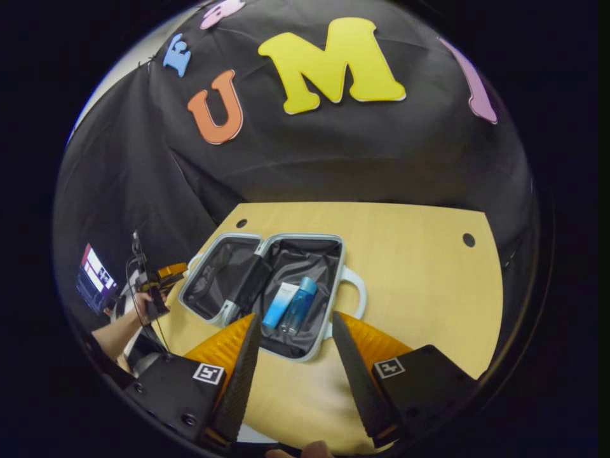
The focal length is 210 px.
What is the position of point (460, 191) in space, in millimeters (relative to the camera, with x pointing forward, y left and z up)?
(591, -561, 167)

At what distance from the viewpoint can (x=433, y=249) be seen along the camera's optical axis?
1.704ft

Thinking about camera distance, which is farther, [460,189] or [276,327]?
[460,189]

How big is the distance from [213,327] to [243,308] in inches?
5.18

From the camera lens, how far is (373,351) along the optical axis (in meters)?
0.089

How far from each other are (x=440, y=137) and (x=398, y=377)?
702mm

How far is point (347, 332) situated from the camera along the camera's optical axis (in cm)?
11.2

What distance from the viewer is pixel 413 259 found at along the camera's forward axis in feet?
1.695

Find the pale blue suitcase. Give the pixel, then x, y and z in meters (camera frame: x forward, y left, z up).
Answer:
(318, 315), at (0.431, -0.034, -0.218)

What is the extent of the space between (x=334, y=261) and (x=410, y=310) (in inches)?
9.73

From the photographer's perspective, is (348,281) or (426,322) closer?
(426,322)

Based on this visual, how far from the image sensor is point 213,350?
88 mm

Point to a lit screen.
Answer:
(94,277)

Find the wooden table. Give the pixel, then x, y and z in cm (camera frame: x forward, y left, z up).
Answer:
(420,280), at (46.3, -29.8, -13.8)

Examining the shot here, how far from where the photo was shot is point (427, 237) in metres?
0.556

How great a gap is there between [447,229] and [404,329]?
0.381 metres

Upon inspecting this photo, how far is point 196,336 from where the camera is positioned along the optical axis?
0.469 m

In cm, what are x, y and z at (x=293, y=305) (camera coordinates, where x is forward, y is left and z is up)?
(45.1, 2.5, -19.8)

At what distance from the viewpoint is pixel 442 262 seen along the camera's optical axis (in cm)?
47.6
